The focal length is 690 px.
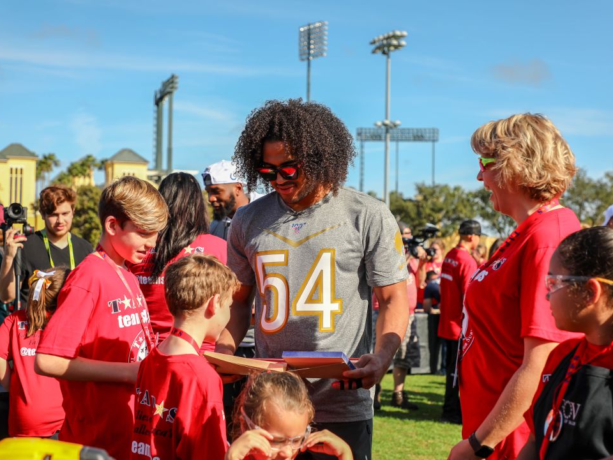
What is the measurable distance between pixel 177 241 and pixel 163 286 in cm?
26

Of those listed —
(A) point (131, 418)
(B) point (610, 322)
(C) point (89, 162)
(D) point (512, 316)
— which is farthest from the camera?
(C) point (89, 162)

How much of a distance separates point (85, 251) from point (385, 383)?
6.53 m

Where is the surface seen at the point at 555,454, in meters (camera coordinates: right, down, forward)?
(0.67, 0.61, 1.87)

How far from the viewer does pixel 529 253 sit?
88.0 inches

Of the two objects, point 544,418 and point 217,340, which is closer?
point 544,418

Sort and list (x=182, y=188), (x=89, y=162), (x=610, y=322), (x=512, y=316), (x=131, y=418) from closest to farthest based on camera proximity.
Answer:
(x=610, y=322)
(x=512, y=316)
(x=131, y=418)
(x=182, y=188)
(x=89, y=162)

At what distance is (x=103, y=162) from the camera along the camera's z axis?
5467cm

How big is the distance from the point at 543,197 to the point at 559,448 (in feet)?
2.91

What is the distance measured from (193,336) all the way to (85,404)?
0.60m

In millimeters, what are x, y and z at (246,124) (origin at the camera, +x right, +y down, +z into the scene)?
(-265, -469, 3070)

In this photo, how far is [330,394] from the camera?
9.03 feet

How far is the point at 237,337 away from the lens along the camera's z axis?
314 centimetres

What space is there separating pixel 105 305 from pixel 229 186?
250cm

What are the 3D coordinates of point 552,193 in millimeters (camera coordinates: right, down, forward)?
(844, -124, 2375)

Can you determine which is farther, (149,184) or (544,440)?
(149,184)

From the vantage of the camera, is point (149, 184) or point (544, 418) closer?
point (544, 418)

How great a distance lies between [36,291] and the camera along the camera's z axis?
3.58m

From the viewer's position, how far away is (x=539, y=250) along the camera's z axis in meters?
2.20

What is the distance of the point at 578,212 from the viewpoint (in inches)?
1685

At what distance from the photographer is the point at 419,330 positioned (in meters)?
11.6

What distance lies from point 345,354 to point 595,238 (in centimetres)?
105

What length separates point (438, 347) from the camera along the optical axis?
11748 mm
